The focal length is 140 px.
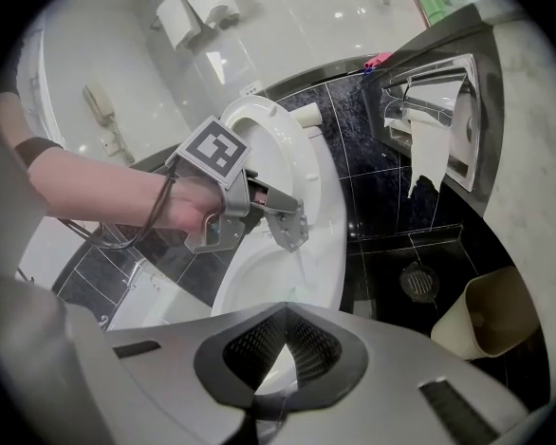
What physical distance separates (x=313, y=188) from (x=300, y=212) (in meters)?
0.144

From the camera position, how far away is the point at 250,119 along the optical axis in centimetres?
36.1

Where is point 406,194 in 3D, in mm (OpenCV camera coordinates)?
(625, -142, 543)

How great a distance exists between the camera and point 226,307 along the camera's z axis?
0.398 metres

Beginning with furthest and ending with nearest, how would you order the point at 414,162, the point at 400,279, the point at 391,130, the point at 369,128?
the point at 400,279
the point at 369,128
the point at 391,130
the point at 414,162

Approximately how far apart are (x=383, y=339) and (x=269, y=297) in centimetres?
57.1

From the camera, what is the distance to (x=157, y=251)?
0.472m

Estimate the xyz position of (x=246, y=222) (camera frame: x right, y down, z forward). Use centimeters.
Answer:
(-4.9, 0.0, 22.0)

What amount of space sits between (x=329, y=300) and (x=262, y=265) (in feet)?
1.056

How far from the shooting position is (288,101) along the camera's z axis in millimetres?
471

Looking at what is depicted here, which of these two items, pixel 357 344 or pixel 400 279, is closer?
pixel 357 344

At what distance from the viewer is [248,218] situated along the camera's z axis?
216mm

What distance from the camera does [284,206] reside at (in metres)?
0.227

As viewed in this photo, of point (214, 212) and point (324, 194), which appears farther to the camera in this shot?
point (324, 194)

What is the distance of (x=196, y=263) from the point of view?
0.618 meters

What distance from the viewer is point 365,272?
2.096 ft

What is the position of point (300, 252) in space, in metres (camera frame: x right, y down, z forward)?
(0.077, 0.106, 0.484)

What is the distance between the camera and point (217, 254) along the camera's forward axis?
0.736 meters

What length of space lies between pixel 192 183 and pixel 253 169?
0.349 metres

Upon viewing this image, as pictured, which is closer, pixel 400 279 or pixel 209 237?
pixel 209 237

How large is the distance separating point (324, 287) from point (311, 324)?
26.3cm

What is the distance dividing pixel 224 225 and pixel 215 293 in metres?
0.668

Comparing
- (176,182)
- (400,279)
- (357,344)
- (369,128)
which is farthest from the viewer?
(400,279)
